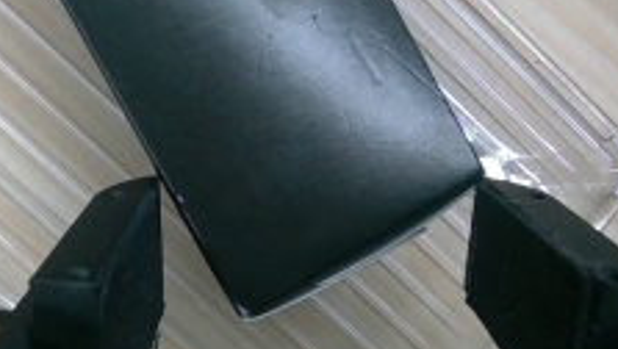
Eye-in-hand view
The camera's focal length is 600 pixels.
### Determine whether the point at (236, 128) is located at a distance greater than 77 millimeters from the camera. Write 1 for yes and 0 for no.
1

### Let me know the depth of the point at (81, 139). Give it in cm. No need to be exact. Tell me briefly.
Seen from the camera, the point at (81, 139) lies at a depth of 15 centimeters.

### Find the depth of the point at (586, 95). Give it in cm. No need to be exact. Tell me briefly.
The depth of the point at (586, 95) is 18 centimeters.

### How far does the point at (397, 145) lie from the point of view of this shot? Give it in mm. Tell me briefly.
The distance between the lens and the point at (397, 145) is 103 millimeters.

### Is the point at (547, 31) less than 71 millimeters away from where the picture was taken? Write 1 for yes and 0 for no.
0

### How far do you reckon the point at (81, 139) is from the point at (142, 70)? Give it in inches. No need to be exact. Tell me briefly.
The estimated distance from the point at (142, 70) to the point at (81, 139) is 2 inches.

